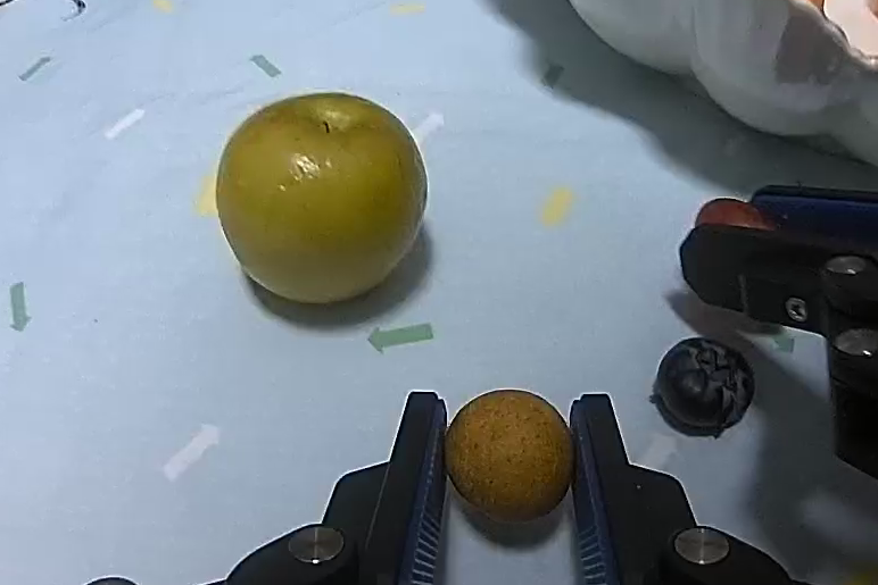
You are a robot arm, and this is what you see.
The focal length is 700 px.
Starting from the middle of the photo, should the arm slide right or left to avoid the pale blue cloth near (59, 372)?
Right.
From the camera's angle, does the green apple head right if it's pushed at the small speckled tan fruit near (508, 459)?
Yes.
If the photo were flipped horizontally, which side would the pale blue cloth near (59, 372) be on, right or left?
Right.
